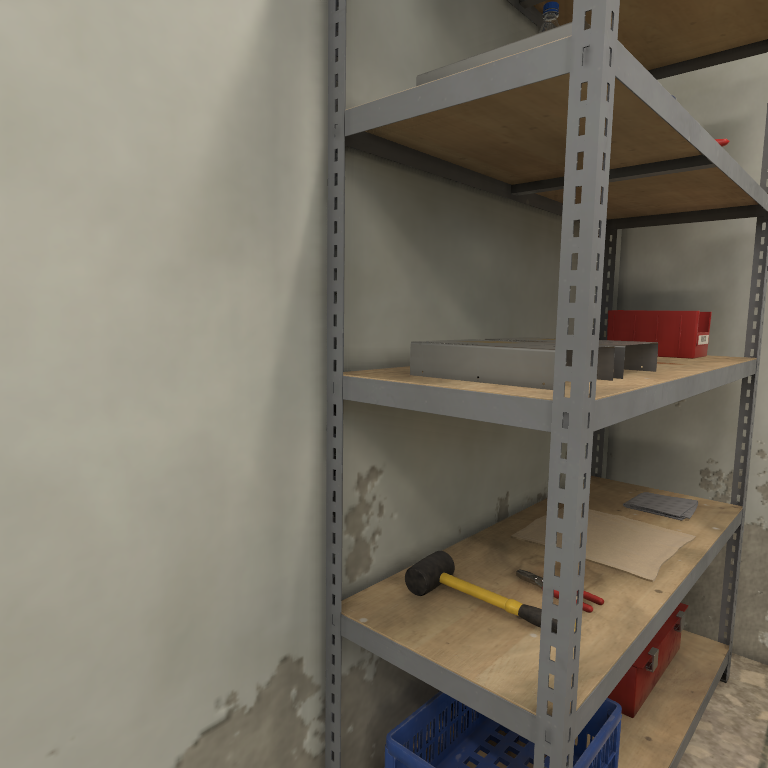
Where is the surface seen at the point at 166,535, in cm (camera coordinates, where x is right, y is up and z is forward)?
(-30.0, -20.9, 77.8)

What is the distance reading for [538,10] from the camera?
53.83 inches

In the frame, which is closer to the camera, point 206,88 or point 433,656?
point 206,88

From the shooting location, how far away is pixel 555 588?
714 mm

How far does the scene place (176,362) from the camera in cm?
76.6

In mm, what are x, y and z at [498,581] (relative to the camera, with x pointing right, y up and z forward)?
(229, -394, 1128)

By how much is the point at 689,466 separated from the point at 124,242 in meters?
1.796

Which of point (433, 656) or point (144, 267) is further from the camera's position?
point (433, 656)

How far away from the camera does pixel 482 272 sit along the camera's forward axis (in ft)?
4.282

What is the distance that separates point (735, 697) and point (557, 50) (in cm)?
175.4

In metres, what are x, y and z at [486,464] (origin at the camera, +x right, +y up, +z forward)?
(0.254, -0.199, 1.398)

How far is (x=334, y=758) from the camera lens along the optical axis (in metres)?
1.038

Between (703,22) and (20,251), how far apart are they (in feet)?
5.322

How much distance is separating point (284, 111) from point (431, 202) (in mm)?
380

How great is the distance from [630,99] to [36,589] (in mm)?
1016

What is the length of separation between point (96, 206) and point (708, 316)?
60.63 inches

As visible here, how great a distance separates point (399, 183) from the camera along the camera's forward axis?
1066 mm

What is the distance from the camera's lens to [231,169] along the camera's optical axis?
31.52 inches

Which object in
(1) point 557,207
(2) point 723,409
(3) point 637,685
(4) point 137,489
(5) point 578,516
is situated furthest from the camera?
(2) point 723,409

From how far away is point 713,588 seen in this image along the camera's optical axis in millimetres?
1819

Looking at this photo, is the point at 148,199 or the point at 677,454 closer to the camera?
the point at 148,199

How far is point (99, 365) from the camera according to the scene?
69.1 cm

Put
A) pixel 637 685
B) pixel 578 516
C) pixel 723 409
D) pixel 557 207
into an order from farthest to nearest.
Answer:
pixel 723 409
pixel 557 207
pixel 637 685
pixel 578 516
